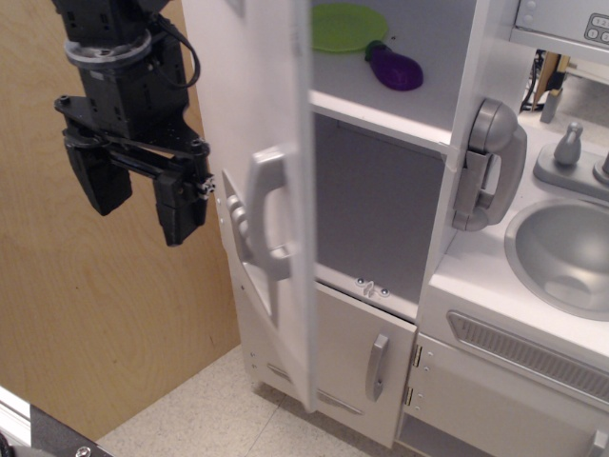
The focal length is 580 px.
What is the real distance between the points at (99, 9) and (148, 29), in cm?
3.7
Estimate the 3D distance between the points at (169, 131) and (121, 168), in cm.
6.8
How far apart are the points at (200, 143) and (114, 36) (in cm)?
6.2
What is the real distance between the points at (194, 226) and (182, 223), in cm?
2.5
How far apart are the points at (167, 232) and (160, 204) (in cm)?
2.1
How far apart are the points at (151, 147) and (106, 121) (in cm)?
2.8
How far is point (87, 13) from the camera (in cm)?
25.3
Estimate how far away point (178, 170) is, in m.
0.293
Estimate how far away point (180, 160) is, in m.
0.296
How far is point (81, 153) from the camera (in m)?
0.317
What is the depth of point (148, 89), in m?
0.287
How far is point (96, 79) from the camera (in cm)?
27.5
